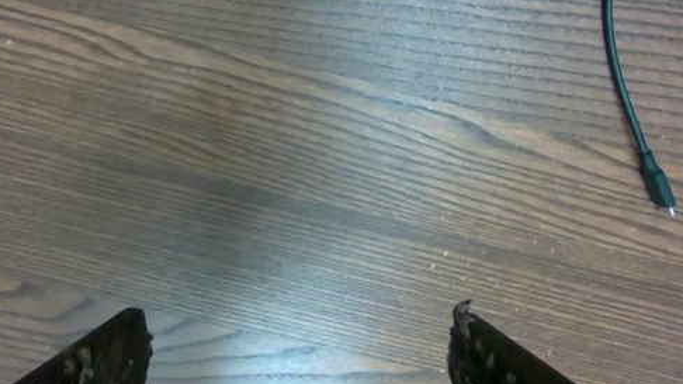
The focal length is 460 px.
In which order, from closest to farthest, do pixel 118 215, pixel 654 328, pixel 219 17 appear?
pixel 219 17
pixel 118 215
pixel 654 328

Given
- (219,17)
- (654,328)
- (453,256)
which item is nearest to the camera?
(219,17)

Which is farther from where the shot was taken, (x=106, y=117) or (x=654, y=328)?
(x=654, y=328)

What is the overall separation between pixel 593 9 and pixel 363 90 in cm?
13.2

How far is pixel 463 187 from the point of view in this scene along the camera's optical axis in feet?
0.895

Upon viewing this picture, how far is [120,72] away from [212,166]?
72 millimetres

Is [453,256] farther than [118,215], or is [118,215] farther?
[453,256]

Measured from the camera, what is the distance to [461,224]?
278mm

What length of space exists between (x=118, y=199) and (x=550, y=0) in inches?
10.41

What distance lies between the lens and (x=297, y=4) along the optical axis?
0.781ft

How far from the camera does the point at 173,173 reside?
0.835ft

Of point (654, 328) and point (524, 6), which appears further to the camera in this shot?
point (654, 328)

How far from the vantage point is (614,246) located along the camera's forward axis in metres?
0.291

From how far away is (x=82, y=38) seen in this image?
0.231m

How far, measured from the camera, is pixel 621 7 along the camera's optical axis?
255 millimetres

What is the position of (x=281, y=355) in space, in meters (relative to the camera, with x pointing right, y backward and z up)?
(-0.038, -0.291, -0.103)

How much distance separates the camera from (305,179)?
0.263 metres

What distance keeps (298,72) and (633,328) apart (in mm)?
264

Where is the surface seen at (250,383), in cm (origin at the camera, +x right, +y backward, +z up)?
(-5.9, -29.4, -12.3)

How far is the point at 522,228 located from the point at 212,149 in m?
0.188

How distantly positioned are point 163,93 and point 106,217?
0.267 ft

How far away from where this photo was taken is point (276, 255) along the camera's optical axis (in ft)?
0.896

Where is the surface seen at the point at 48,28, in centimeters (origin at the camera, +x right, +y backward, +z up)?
(-15.8, -22.8, 8.8)
